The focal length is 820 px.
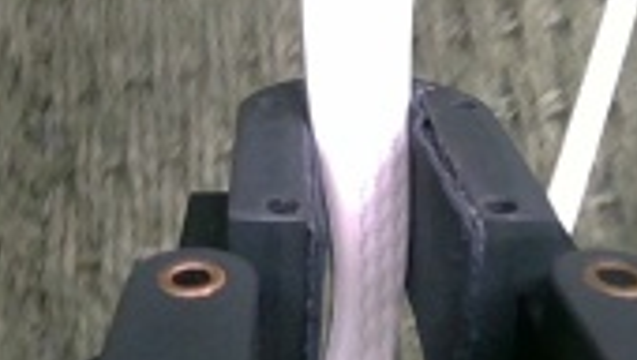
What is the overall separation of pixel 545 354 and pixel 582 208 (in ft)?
0.388

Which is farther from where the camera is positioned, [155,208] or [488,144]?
[155,208]

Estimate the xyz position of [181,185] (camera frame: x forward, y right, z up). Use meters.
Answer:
(0.186, -0.031, -0.001)

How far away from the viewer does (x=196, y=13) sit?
19.9cm

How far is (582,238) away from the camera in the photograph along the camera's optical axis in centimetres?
18.7

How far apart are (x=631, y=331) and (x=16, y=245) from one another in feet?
0.442

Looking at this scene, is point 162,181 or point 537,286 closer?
point 537,286

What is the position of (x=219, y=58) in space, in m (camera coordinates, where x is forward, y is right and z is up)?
(0.196, -0.024, 0.030)

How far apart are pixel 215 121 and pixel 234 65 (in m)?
0.015

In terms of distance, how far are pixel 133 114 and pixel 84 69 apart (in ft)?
0.057

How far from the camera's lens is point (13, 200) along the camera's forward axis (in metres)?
0.168

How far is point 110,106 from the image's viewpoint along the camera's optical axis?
19.1 centimetres

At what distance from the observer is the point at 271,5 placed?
20.1 centimetres

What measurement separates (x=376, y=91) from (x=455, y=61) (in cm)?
10.9

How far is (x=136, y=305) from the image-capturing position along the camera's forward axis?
0.225 feet

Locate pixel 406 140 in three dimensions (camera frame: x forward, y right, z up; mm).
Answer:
(97, 10, 5)

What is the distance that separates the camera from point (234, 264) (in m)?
0.075

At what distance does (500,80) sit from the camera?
0.199 metres

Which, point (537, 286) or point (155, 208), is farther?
point (155, 208)

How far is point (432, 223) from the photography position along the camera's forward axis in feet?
0.292

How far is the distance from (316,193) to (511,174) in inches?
0.80
